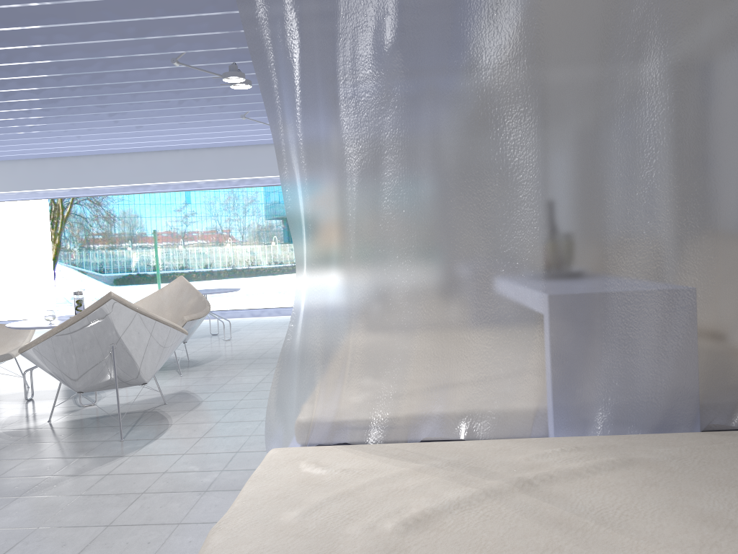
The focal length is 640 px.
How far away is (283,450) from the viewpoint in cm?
165

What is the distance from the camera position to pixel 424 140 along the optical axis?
1753 mm

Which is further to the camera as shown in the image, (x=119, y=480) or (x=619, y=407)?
(x=119, y=480)

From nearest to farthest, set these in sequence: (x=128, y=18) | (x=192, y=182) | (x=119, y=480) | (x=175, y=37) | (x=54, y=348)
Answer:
(x=119, y=480) → (x=54, y=348) → (x=128, y=18) → (x=175, y=37) → (x=192, y=182)

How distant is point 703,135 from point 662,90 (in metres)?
0.16

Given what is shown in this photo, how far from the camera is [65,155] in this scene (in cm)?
916

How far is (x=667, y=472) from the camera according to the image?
1342 mm

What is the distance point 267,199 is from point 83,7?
22.2 ft

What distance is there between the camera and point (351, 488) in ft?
4.38

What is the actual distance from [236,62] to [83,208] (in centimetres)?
707

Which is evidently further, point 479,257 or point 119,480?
point 119,480

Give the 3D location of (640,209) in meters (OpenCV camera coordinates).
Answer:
(0.75, -0.19, 1.76)

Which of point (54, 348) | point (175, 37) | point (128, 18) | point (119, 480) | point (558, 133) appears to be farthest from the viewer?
point (175, 37)

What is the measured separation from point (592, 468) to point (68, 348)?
2.80m

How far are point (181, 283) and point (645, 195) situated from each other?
14.9 feet

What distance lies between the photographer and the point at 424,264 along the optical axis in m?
1.76

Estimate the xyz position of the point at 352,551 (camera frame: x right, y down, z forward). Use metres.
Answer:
(-0.03, 0.46, 1.06)

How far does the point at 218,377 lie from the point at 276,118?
3.31 meters

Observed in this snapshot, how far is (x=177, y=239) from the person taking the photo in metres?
11.0

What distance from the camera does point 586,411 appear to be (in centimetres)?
180

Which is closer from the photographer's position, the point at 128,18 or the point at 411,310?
the point at 411,310

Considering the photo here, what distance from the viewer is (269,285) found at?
10914 mm

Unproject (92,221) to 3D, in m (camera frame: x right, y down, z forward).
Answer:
(-4.77, -0.96, 11.03)
